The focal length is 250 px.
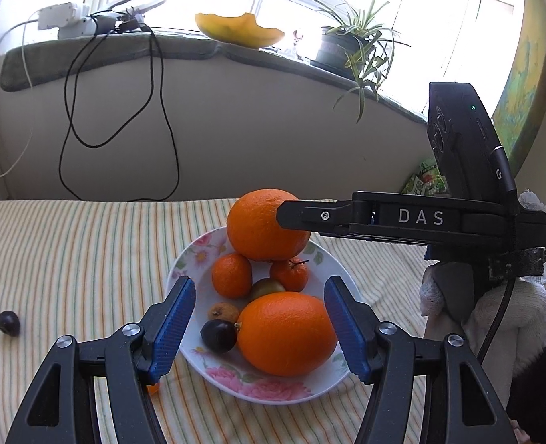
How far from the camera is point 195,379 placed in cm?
15.4

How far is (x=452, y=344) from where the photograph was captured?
61 mm

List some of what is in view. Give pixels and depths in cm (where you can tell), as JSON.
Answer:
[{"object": "striped cloth", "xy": [65, 255], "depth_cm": 18.1}, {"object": "potted plant", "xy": [350, 44], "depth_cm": 40.1}, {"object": "white power strip", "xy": [65, 19]}, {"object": "yellow bowl", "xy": [239, 30], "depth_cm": 32.1}]

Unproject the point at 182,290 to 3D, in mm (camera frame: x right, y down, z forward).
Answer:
(-40, 30, 101)

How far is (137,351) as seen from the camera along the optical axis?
0.212ft

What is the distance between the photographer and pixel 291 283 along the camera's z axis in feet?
0.725

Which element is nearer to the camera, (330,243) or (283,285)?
(283,285)

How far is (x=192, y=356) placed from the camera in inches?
5.55

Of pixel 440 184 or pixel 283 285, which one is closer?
pixel 283 285

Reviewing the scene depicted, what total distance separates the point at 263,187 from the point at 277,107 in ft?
0.643

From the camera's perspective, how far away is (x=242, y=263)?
0.669 ft

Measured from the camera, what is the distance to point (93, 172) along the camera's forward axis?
38.0 centimetres

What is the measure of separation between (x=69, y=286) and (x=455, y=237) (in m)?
0.279

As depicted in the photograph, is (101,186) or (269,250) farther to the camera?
(101,186)

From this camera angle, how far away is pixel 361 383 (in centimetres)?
18.1

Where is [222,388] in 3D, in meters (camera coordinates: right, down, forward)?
(-0.031, 0.107, 0.129)

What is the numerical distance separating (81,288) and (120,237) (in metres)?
0.075

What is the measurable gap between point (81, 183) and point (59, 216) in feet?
0.765
